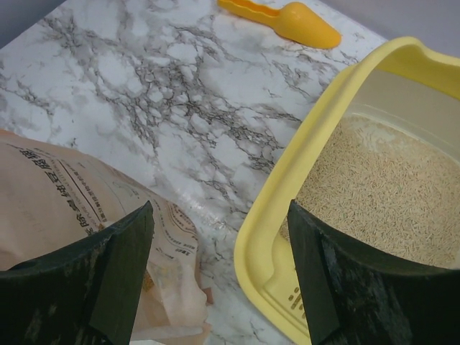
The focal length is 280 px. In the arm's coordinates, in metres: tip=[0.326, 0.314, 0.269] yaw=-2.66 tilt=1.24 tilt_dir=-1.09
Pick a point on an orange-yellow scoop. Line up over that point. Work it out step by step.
Orange-yellow scoop: at (296, 23)
Where the gripper would land: (230, 256)
Gap right in the picture ≈ 0.118 m
Gap up in the picture ≈ 0.374 m
Picture right, in the arm's axes = (cos(yaw), sin(yaw)) = (cos(-2.66), sin(-2.66)) = (-0.886, -0.463)
Picture up, in the arm's axes = (-sin(yaw), cos(yaw)) = (0.463, -0.886)
Move = gap right · picture right + gap up · picture up = 0.118 · (-0.886, -0.463) + 0.374 · (0.463, -0.886) = (0.069, -0.386) m
New position = tip + move = (0.326, 0.314) + (0.069, -0.386) = (0.395, -0.072) m
Length of the move = √(0.069² + (-0.386)²) = 0.392 m
Lined up already (within 0.02 m)? 0.392 ≥ 0.02, so no
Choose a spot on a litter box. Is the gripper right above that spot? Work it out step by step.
Litter box: at (405, 86)
Where the gripper would land: (230, 256)
Gap right in the picture ≈ 0.241 m
Gap up in the picture ≈ 0.208 m
Picture right, in the arm's axes = (cos(yaw), sin(yaw)) = (cos(-2.66), sin(-2.66)) = (-0.886, -0.463)
Picture up, in the arm's axes = (-sin(yaw), cos(yaw)) = (0.463, -0.886)
Move = gap right · picture right + gap up · picture up = 0.241 · (-0.886, -0.463) + 0.208 · (0.463, -0.886) = (-0.117, -0.296) m
New position = tip + move = (0.326, 0.314) + (-0.117, -0.296) = (0.209, 0.018) m
Length of the move = √((-0.117)² + (-0.296)²) = 0.318 m
Lined up (within 0.02 m)? 0.318 ≥ 0.02, so no
